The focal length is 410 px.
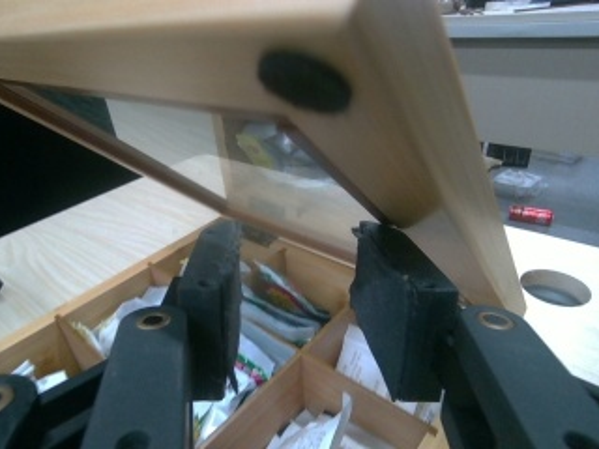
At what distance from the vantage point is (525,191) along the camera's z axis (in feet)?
5.838

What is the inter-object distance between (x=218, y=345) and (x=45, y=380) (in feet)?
0.599

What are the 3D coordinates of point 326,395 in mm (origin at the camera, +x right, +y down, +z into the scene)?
(13, 88, 211)

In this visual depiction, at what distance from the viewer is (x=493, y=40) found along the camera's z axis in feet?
4.287

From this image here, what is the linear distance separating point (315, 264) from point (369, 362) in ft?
0.247

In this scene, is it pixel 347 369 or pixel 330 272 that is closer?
pixel 347 369

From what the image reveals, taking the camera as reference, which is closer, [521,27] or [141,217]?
[141,217]

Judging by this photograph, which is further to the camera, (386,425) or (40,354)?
(40,354)

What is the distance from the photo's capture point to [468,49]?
1.356m

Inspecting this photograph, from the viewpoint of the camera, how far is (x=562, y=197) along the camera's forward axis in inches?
69.26

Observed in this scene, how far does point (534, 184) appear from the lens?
1.790 metres

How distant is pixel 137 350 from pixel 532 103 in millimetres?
1554

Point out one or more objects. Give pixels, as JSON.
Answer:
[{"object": "raised glass-paned wooden lid", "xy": [390, 120]}]

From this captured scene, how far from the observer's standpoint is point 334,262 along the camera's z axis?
0.877ft

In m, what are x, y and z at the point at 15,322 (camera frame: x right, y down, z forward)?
(-0.259, 0.090, 0.347)

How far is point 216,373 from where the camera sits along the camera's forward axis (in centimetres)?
7.5

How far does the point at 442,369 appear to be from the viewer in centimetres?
7.7

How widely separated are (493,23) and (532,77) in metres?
0.210
